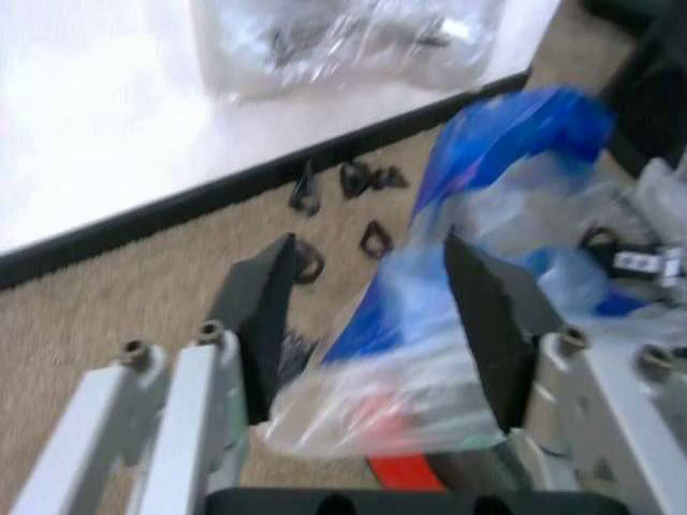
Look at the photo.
1. Which one's nearer, the surface at <321, 251> or the surface at <28, 192>?
The surface at <28, 192>.
2. which of the surface at <177, 74> and the surface at <313, 128> does the camera see from farther away
The surface at <313, 128>.
3. How far is the surface at <27, 292> to the surface at <28, 192>? Answer in millimeters.
Approx. 139 mm.
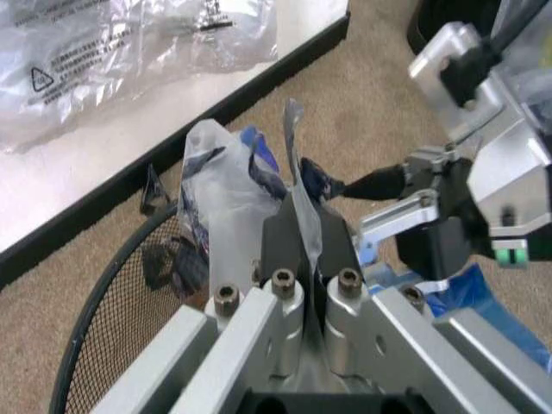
4. Which one's nearer, the surface at <230, 36> or the surface at <120, 124>?
The surface at <230, 36>.
5. which of the surface at <102, 344> and the surface at <472, 248> does the camera see from farther away
The surface at <102, 344>.
6. How far is the surface at <133, 334> to the surface at <230, 36>? Answer in millimeters.
Approx. 359 mm.
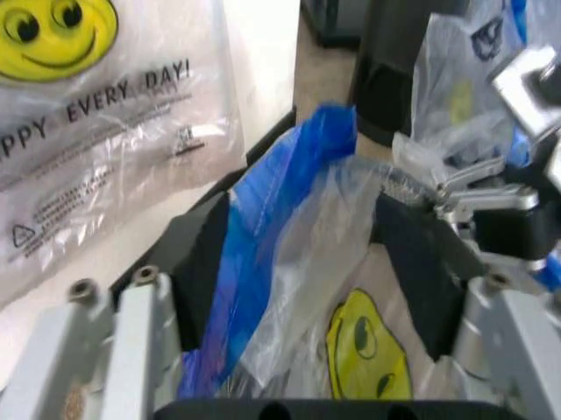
7. Which one's nearer, the surface at <254, 30> or the surface at <367, 82>?
The surface at <254, 30>.
8. which of the surface at <171, 258> and the surface at <295, 176> does the camera see from farther away
The surface at <295, 176>.
9. How far is the surface at <387, 152> to the surface at <171, 258>? Answer in millimeters.
Approx. 783 mm.
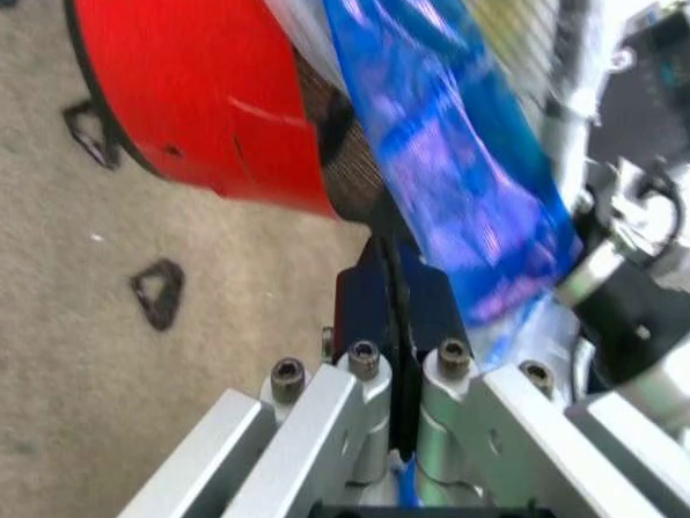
10. Which one's nearer, the surface at <32, 182> or the surface at <662, 33>?
The surface at <32, 182>.
11. which of the surface at <475, 219> and the surface at <681, 360> does the camera see from farther away
The surface at <681, 360>.
12. How far is the surface at <614, 272> to the surface at <574, 34>? Answer in millimeters.
Approx. 179 mm.
